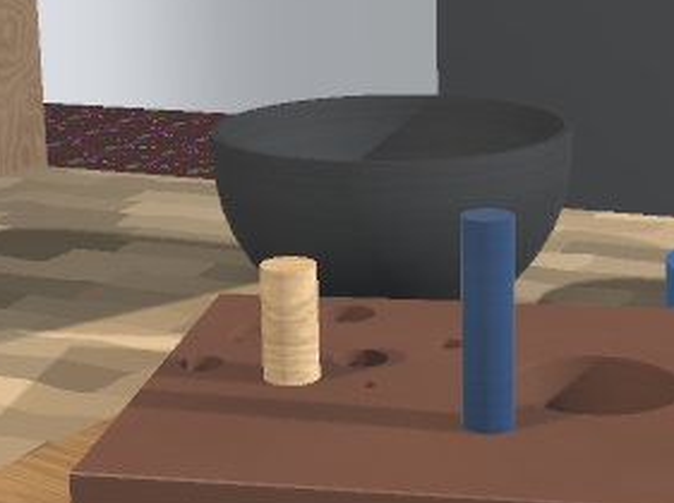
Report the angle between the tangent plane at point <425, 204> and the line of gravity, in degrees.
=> 5°.
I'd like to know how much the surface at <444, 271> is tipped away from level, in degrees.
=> 61°.
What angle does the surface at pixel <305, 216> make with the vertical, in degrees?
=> 10°.
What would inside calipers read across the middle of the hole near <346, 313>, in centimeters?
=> 2 cm.
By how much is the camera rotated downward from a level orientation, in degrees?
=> 15°.
